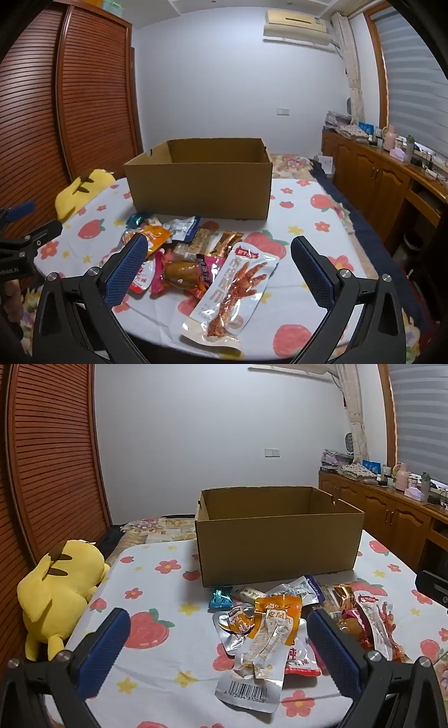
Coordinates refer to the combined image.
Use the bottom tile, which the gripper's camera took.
- Depth estimate for the orange-and-silver packet at [266, 644], please. Give it in meters.
- 0.212 metres
- Depth estimate for the red-and-white packet at [301, 660], please. Give it in meters.
- 0.214 metres
- Depth estimate for the yellow plush toy at [59, 590], please. Give it in meters.
- 0.490 metres
- Depth estimate for the small teal wrapper at [220, 598], please. Give it in meters.
- 0.310 metres
- Depth estimate for the open cardboard box at [276, 545], please. Give it in meters.
- 0.332 metres
- Depth estimate for the counter at [159, 669], please. Give it in meters.
- 0.215 metres
- At what distance from the camera does the surface at [143, 461] appear? Give it in meters.
- 1.972 metres
- Is the surface at [128, 390] or is the surface at [354, 559] the farther one from the camera?
- the surface at [128, 390]
